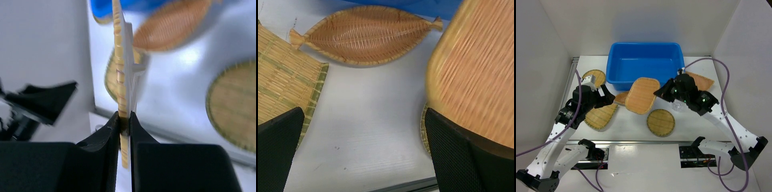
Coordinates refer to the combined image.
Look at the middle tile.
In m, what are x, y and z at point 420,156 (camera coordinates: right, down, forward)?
(0.071, 0.126, 0.453)

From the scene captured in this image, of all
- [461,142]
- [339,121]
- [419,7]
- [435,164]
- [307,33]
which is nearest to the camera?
[461,142]

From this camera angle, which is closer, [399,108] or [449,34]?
[449,34]

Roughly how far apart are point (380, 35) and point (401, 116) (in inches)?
6.49

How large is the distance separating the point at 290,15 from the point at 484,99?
314 millimetres

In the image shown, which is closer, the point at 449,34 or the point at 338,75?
the point at 449,34

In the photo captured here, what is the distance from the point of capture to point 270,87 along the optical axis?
1.010ft

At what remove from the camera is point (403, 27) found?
0.417 metres

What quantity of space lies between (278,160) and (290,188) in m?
0.269

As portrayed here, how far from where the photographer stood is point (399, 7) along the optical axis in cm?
39.5

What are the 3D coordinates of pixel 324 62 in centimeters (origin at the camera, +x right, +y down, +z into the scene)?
(-9.9, -5.4, 33.3)

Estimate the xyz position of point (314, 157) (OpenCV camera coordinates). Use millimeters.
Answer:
(-120, 103, 350)

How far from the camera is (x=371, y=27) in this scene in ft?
1.298

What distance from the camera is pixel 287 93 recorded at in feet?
1.037

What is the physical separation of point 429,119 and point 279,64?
262 millimetres

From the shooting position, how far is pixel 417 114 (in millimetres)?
452

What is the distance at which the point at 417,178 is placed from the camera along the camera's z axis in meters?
0.449

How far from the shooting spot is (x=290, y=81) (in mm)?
316

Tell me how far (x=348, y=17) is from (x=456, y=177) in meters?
0.330

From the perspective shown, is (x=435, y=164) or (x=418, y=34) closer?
(x=435, y=164)

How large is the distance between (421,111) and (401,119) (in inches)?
2.08

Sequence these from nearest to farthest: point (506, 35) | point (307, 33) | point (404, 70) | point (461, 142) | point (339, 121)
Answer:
point (461, 142) < point (506, 35) < point (307, 33) < point (339, 121) < point (404, 70)

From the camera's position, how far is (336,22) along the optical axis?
345mm
